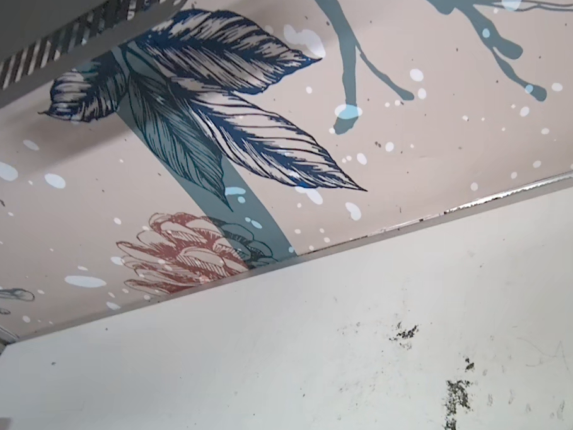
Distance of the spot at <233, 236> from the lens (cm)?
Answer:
It's roughly 66.5 cm from the lens.
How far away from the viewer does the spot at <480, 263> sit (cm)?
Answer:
Around 42.9 cm.
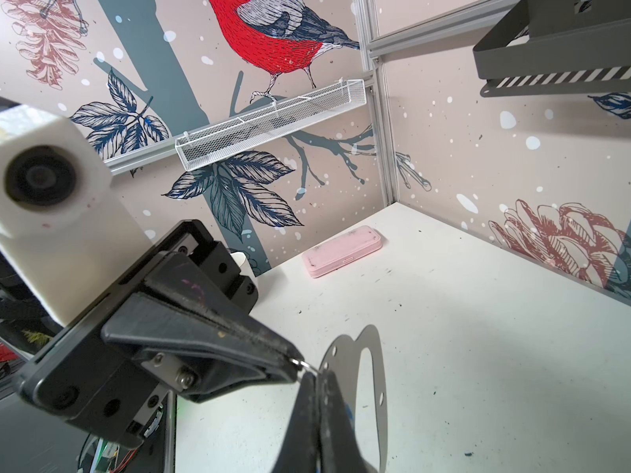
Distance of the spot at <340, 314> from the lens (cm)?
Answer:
It's roughly 55.4 cm from the lens.
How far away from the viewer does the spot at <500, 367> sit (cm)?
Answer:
Around 39.0 cm.
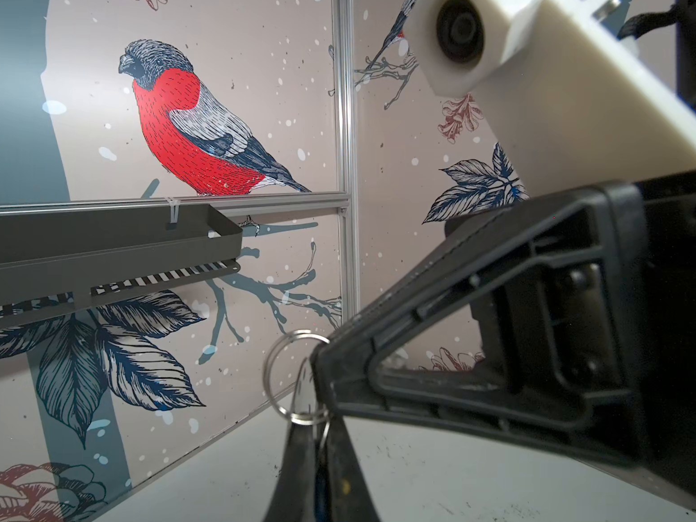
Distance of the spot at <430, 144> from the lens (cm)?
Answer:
It's roughly 65.8 cm from the lens.
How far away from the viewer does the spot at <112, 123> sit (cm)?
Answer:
Around 41.9 cm.
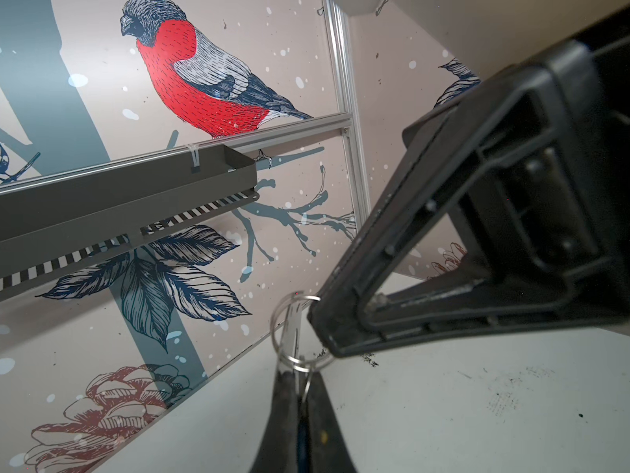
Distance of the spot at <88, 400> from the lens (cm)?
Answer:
It's roughly 43.6 cm from the lens.
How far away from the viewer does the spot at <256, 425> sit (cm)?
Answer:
Around 43.9 cm.
